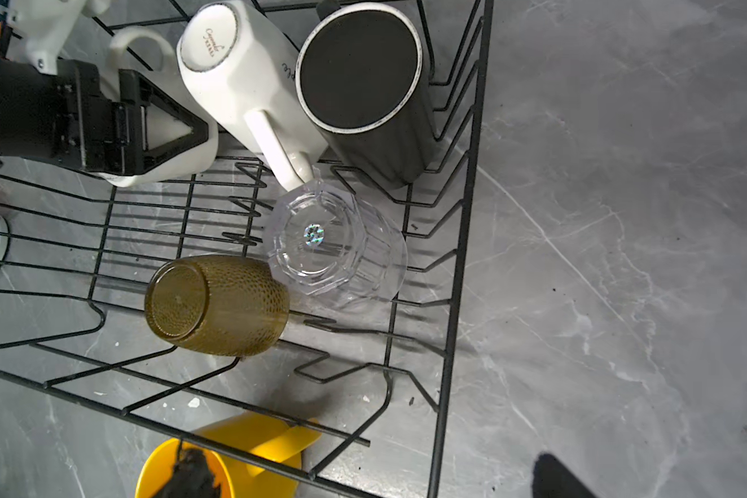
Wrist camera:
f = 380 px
With a horizontal ruler's zero at the left edge of the photo, which has the smaller reading, the glossy white ceramic mug seen at [237, 55] or the matte black cylindrical mug seen at [361, 69]?
A. the matte black cylindrical mug
B. the glossy white ceramic mug
=> B. the glossy white ceramic mug
Tap the glossy white ceramic mug seen at [237, 55] on its left side, camera view. Does the glossy white ceramic mug seen at [237, 55] end up closer or farther, relative to the matte black cylindrical mug seen at [361, 69]?
A. farther
B. closer
=> B. closer
In the picture, is moving to the yellow mug seen at [255, 493] from the centre a move away from or towards the left edge?
A. towards
B. away from
=> A. towards
